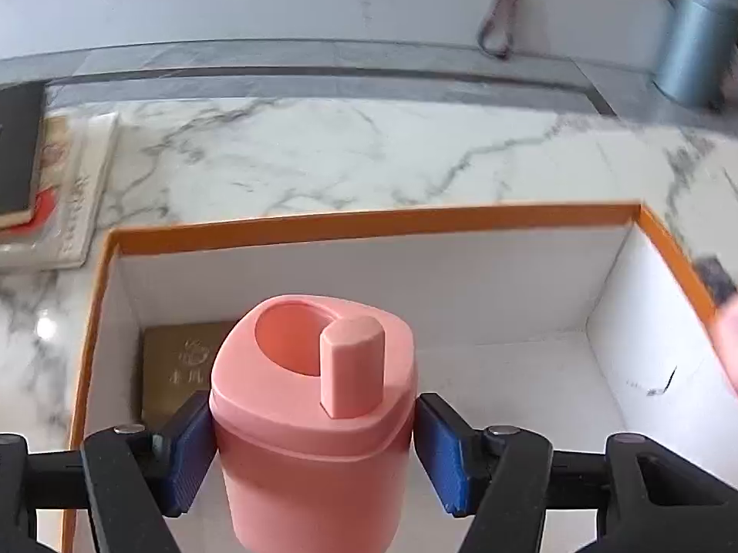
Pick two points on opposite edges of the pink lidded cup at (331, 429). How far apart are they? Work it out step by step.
Physical span ≈ 4.5 cm
Endpoints: (213, 424), (411, 434)
Span in pixels = sqrt((411 - 213)^2 + (434 - 424)^2) = 198 px
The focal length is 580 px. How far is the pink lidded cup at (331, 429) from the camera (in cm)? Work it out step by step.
Distance from the camera = focal length * physical span / span in pixels = 580 * 4.5 / 198 = 13.2 cm
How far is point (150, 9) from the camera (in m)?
1.584
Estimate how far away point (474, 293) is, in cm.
33.3
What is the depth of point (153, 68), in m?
1.548
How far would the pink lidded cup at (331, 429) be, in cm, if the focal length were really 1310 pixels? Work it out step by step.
Distance from the camera = focal length * physical span / span in pixels = 1310 * 4.5 / 198 = 29.8 cm
